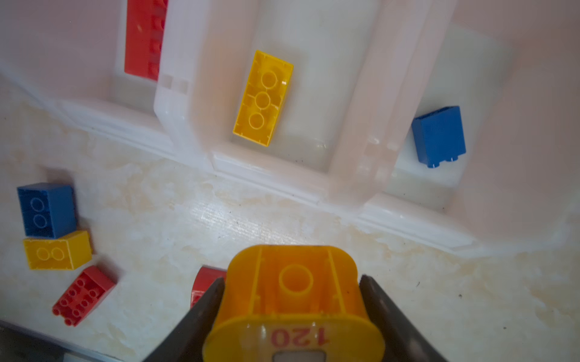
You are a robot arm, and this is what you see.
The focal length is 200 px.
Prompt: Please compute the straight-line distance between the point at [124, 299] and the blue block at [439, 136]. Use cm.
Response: 36.6 cm

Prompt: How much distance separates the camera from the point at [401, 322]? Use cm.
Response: 6.6 cm

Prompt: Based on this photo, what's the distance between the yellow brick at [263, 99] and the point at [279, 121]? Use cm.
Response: 2.8 cm

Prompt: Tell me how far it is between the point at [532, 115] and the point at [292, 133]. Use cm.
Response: 17.9 cm

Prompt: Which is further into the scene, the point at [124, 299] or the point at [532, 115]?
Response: the point at [124, 299]

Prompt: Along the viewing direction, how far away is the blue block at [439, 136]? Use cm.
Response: 16.8 cm

